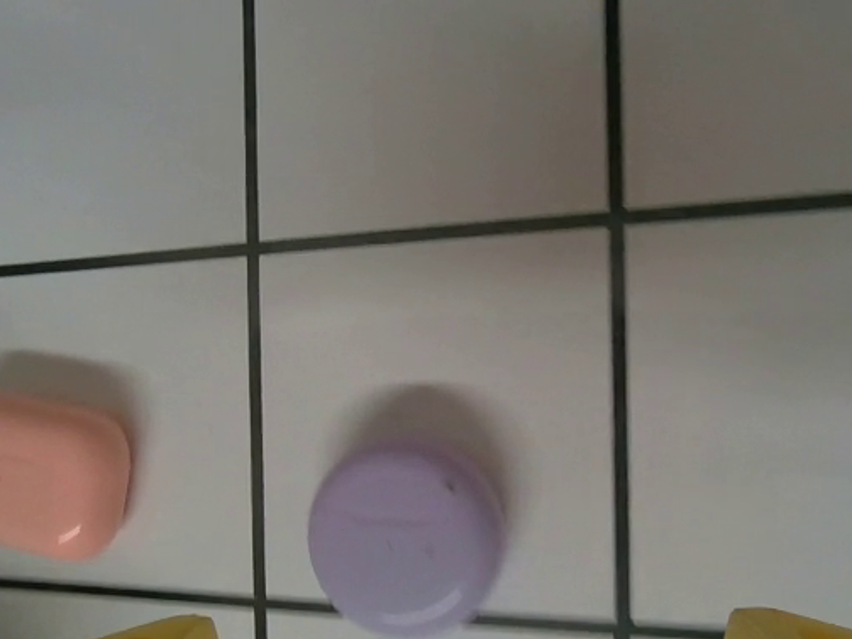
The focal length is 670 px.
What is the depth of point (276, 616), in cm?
18.7
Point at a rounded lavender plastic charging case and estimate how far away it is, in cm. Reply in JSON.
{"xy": [405, 521], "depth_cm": 15.6}
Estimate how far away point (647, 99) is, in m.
0.160
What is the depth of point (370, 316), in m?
0.179
